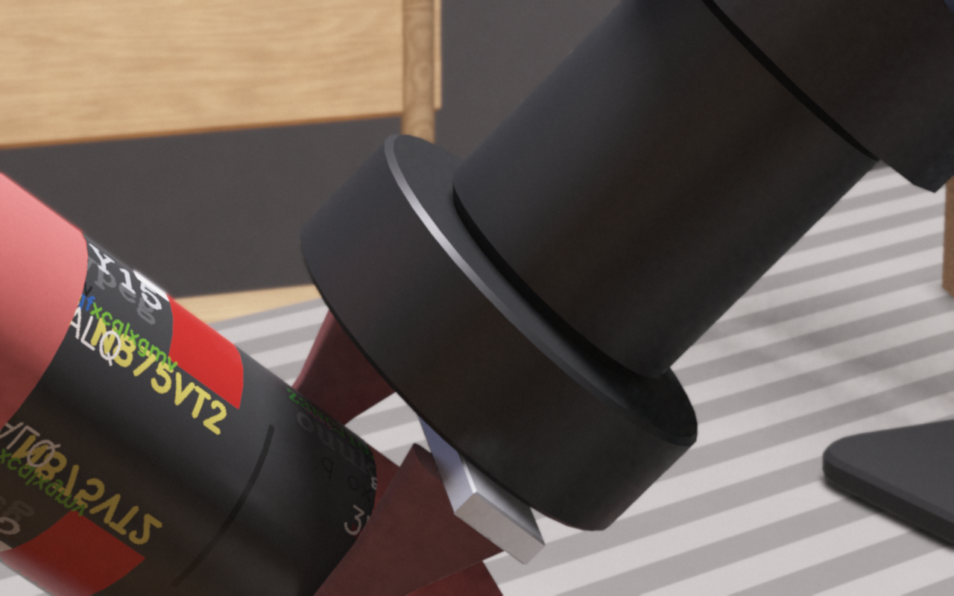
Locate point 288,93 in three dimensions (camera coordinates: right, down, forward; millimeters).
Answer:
(-153, -166, 2671)

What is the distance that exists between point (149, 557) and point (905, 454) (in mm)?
559

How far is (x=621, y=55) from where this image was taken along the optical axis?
60.9 cm

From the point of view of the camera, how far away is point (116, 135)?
8.596ft

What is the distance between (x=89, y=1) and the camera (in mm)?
2585

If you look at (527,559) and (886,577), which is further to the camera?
(886,577)

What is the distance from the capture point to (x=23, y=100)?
2581 mm

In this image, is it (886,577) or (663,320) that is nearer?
(663,320)

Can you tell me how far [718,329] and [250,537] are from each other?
73.8cm

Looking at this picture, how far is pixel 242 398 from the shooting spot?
24.48 inches

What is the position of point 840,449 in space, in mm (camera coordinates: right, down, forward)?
(126, 52, 1138)

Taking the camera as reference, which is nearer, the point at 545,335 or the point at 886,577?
the point at 545,335

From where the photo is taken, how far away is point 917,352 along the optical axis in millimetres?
1307

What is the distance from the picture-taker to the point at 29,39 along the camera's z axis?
2.572m

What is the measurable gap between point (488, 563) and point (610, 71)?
0.465m

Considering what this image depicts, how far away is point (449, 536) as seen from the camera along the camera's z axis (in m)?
0.614

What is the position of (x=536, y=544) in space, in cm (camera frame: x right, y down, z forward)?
(1.1, 4.5, 60.2)

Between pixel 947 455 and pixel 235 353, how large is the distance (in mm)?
543

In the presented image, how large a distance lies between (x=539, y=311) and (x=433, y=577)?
55 mm

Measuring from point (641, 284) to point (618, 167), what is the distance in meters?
0.022

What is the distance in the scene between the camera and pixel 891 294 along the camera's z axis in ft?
4.589
